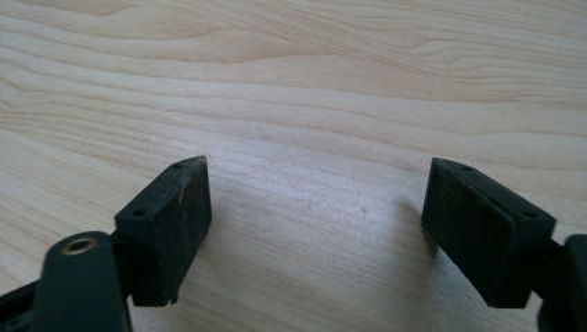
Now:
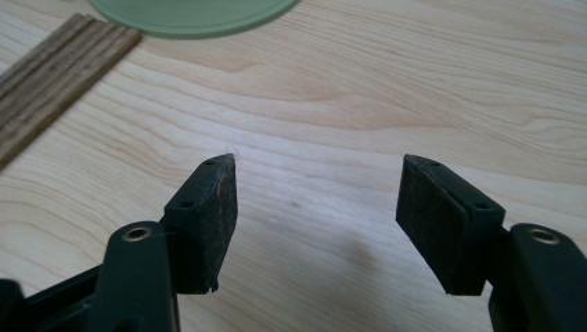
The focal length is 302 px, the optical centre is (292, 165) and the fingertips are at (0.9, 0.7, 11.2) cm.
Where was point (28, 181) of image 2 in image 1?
out of view
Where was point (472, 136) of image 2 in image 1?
[355, 61]
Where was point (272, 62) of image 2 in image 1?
[147, 4]
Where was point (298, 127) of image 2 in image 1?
[162, 64]
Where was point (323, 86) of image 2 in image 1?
[198, 23]
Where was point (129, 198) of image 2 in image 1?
out of view
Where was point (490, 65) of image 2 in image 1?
out of view
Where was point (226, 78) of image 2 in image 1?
[93, 21]
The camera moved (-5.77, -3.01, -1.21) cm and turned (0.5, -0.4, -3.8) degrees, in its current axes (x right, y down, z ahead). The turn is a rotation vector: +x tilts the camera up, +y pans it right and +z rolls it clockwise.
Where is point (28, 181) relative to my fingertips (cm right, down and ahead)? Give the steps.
Match in image 1: out of view, so can't triangulate
Estimated depth ~ 13.1 cm
Right of the camera = (x - centre x) * depth / focal length = (28 - 292) * 13.1 / 302 = -11.5 cm
Down from the camera = (y - centre y) * depth / focal length = (181 - 165) * 13.1 / 302 = 0.7 cm
Offset = (right, down, depth) - fingertips = (-11.5, 0.7, 13.1) - (0.9, 0.7, 11.2) = (-12.4, 0.0, 1.9) cm
Is that point where the fingertips would close? no
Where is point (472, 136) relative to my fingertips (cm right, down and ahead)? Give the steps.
Match in image 1: (355, 61)
Lens distortion: small
Without the rotation = (355, 61) rotated by (-0.5, 0.4, 3.8) degrees = (364, 68)
Parallax in x = 364 - 472 = -108 px
Pixels from centre = 364 - 292 = 72 px
Depth = (focal length * move right - pixels from centre * move ahead) / parallax = (302 * (-5.77) - 72 * (-1.21)) / (-108) = (-1742.54 - (-87.12)) / (-108) = -1655.42 / (-108) = 15.3 cm
Right of the camera = (x - centre x) * depth / focal length = (472 - 292) * 15.3 / 302 = 9.1 cm
Down from the camera = (y - centre y) * depth / focal length = (136 - 165) * 15.3 / 302 = -1.5 cm
Offset = (right, down, depth) - fingertips = (9.1, -1.5, 15.3) - (0.9, 0.7, 11.2) = (8.2, -2.2, 4.1) cm
Is that point where the fingertips would close? no
